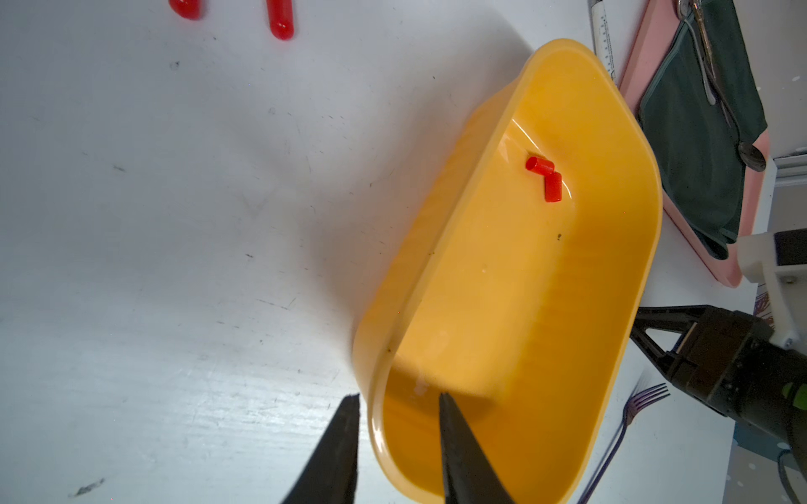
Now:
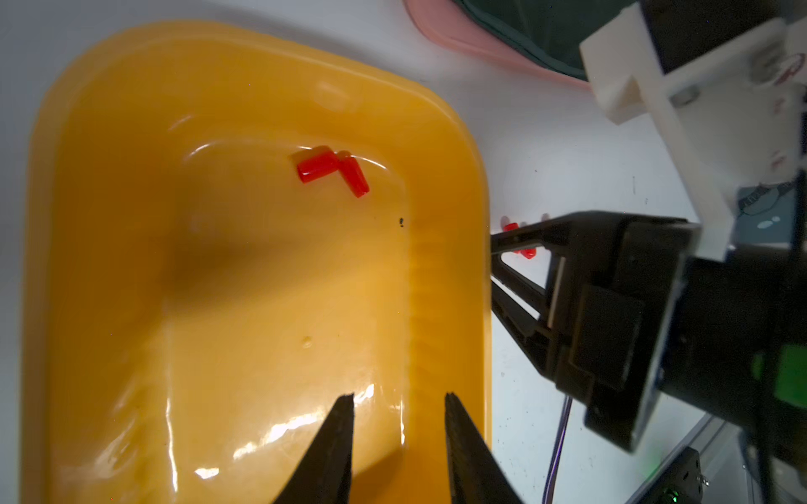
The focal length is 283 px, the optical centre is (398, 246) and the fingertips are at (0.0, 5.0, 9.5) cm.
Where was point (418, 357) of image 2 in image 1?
[537, 335]
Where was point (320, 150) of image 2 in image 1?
[545, 158]
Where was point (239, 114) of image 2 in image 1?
[535, 108]
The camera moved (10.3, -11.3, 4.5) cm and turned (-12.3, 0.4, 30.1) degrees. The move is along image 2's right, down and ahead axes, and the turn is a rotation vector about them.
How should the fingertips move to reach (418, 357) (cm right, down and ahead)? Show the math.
In image 1: (537, 335)
Lens distortion: small
Corrected for the turn = (537, 335) rotated by (12.3, -0.4, -30.1) degrees = (542, 196)
Disparity in y = 196 - 357 = -161 px
Pixels from centre = 196 - 246 = -50 px
Depth = (focal length × move down - pixels from centre × move ahead) / disparity = (283 × (-11.3) - (-50) × 4.5) / (-161) = (-3197.9 - (-225)) / (-161) = -2972.9 / (-161) = 18.5 cm
Right of the camera ≈ 1.3 cm
Down from the camera ≈ 6.8 cm
From the fingertips = (right, down, depth) - fingertips = (1.3, 6.8, 18.5) - (0.0, 5.0, 9.5) = (1.3, 1.8, 9.0) cm
Between the fingers? no
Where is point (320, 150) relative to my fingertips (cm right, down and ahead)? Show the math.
In image 1: (545, 158)
Lens distortion: small
Corrected for the turn = (545, 158) rotated by (12.3, -0.4, -30.1) degrees = (472, 16)
Disparity in x = 472 - 320 = 152 px
Pixels from centre = 472 - 398 = 74 px
Depth = (focal length × move right - pixels from centre × move ahead) / disparity = (283 × 10.3 - 74 × 4.5) / 152 = (2914.9 - 333) / 152 = 2581.9 / 152 = 17.0 cm
Right of the camera ≈ -4.7 cm
Down from the camera ≈ -5.4 cm
From the fingertips = (right, down, depth) - fingertips = (-4.7, -5.4, 17.0) - (0.0, 5.0, 9.5) = (-4.7, -10.4, 7.5) cm
Between the fingers? no
